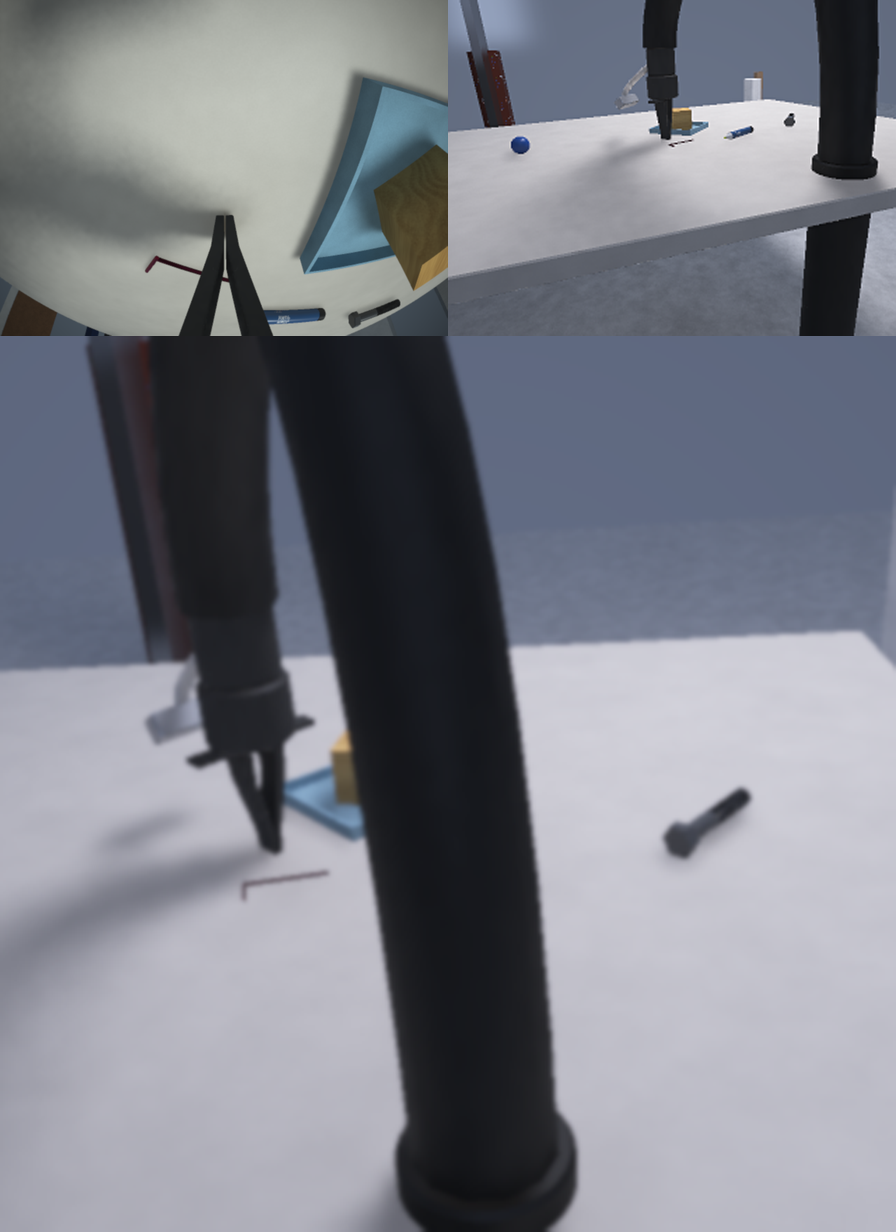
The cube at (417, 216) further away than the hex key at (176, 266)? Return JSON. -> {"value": false}
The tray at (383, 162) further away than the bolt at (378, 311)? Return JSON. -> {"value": false}
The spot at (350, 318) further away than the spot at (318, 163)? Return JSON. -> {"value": true}
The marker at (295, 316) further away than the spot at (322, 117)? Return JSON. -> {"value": true}
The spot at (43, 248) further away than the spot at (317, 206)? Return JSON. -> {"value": true}
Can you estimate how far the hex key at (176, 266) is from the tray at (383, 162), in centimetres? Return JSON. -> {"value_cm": 14.1}
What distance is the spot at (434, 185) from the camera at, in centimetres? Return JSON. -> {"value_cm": 7.7}
